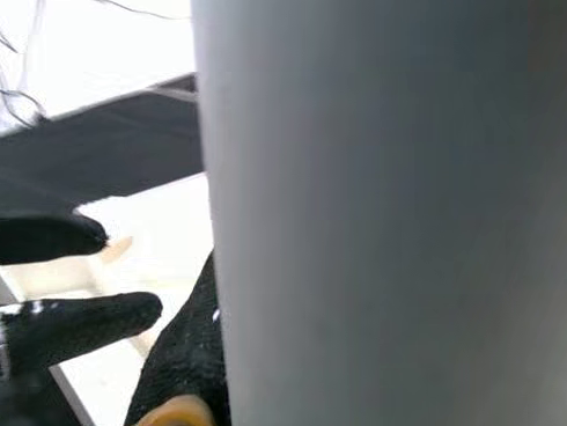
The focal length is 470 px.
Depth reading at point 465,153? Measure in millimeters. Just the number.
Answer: 44
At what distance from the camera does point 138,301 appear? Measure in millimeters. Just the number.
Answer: 189
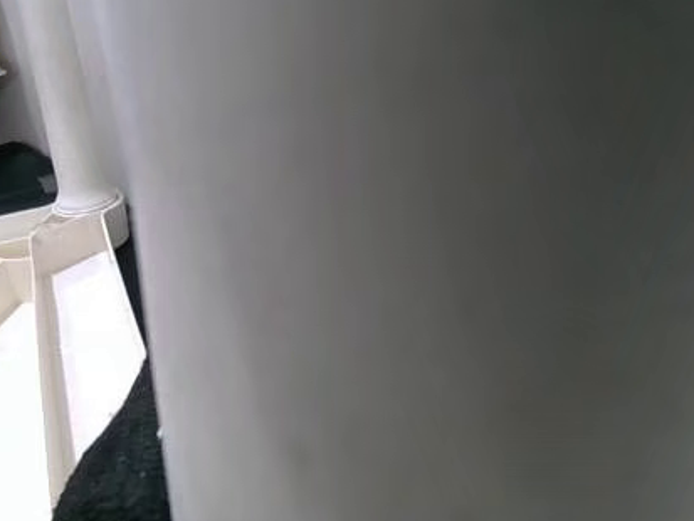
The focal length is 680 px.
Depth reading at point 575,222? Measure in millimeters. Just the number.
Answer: 49
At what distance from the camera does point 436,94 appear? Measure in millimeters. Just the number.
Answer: 46
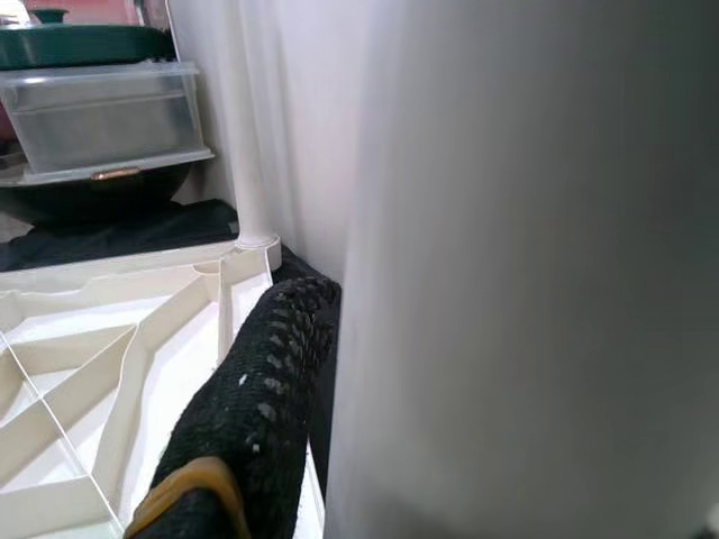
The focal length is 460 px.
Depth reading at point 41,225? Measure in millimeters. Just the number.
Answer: 711
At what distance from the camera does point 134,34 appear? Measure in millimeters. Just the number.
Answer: 688
